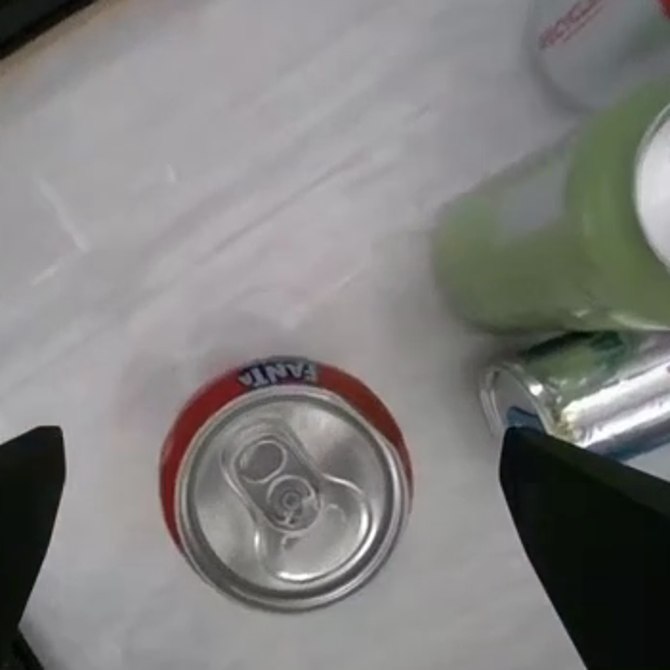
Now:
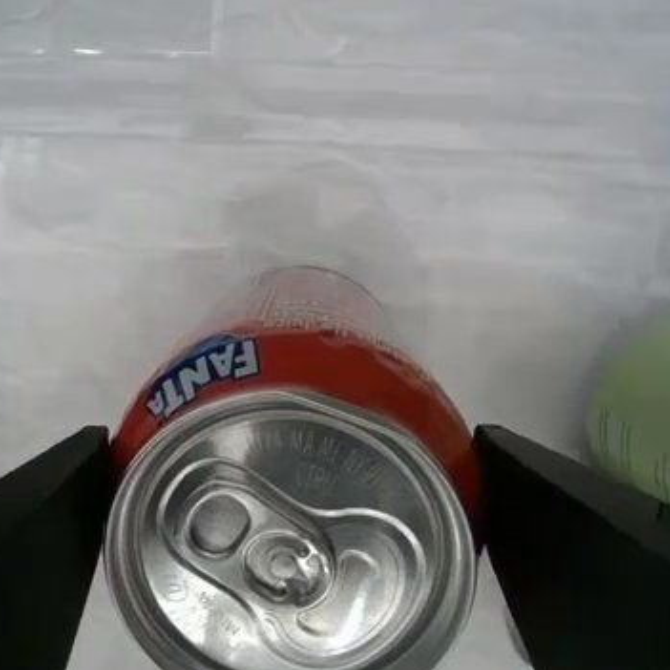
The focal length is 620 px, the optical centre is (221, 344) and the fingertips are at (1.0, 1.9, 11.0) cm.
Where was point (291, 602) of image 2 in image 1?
[290, 526]
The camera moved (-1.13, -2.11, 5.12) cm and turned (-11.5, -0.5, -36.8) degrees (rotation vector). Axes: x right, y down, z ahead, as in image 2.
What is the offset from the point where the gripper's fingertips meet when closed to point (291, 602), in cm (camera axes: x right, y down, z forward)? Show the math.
Match in image 1: (290, 526)
Lens distortion: small
Corrected for the turn = (290, 526) rotated by (11.5, 0.5, 36.8) degrees = (212, 411)
Shift in y = 411 - 602 = -191 px
Pixels from centre = 411 - 344 = 67 px
Depth = (focal length * move down - pixels from centre * move ahead) / shift = (620 * (-2.11) - 67 * 5.12) / (-191) = (-1308.2 - 343.04) / (-191) = -1651.24 / (-191) = 8.6 cm
Right of the camera = (x - centre x) * depth / focal length = (291 - 221) * 8.6 / 620 = 1.0 cm
Down from the camera = (y - centre y) * depth / focal length = (602 - 344) * 8.6 / 620 = 3.6 cm
From the fingertips = (right, down, depth) - fingertips = (1.0, 3.6, 8.6) - (1.0, 1.9, 11.0) = (0.0, 1.7, -2.4) cm
Between the fingers? maybe
